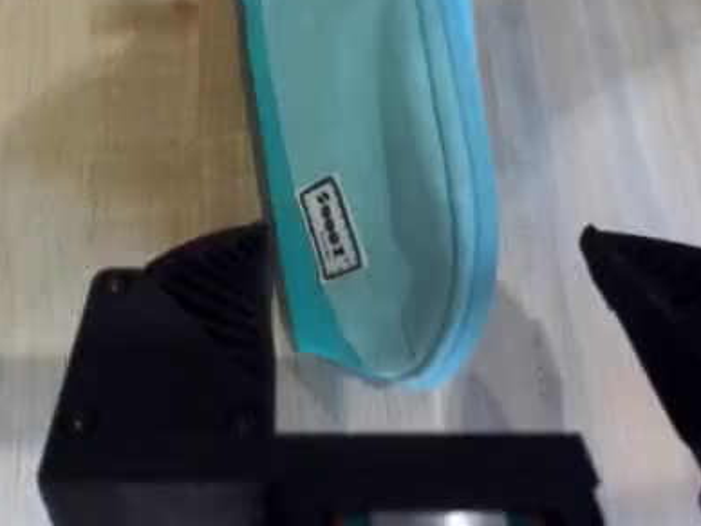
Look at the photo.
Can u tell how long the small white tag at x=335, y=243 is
I'd put the small white tag at x=335, y=243 at 33 mm.
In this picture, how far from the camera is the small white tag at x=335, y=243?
It's 227 mm away.
